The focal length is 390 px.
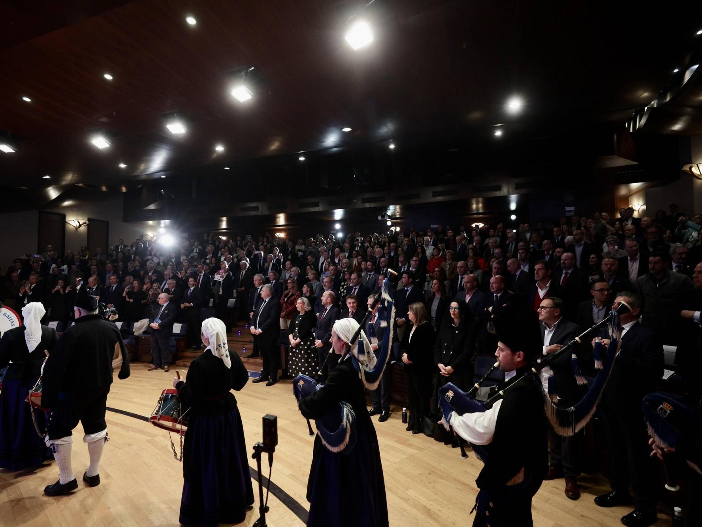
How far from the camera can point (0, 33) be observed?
4.37 metres

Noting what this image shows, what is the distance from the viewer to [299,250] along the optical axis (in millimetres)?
12028

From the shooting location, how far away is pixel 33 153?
9.77 metres

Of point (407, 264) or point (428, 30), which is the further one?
point (407, 264)

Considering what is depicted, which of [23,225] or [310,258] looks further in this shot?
[23,225]

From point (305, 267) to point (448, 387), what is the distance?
8.39 meters

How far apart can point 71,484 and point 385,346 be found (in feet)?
9.82

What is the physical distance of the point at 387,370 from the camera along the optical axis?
5.40 meters

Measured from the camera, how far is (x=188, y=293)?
28.3ft

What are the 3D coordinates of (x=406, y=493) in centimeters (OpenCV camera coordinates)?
(47, 196, 336)

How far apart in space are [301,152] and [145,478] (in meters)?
9.09

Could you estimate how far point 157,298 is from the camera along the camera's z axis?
29.2 ft

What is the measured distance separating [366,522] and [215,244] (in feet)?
39.5

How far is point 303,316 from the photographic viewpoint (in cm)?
656

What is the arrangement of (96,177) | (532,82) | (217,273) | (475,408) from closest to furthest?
(475,408), (532,82), (217,273), (96,177)

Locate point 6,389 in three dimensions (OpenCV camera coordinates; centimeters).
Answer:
(-329, 120, 370)

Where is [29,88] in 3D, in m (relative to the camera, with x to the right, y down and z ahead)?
(-5.37, -2.91, 6.46)

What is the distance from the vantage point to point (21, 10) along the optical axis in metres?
3.98

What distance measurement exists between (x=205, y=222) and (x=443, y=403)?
51.3ft

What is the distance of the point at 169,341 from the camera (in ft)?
26.9

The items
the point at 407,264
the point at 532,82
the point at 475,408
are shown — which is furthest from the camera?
the point at 407,264

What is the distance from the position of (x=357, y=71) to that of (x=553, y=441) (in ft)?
18.8

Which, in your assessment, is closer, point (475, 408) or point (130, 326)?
point (475, 408)
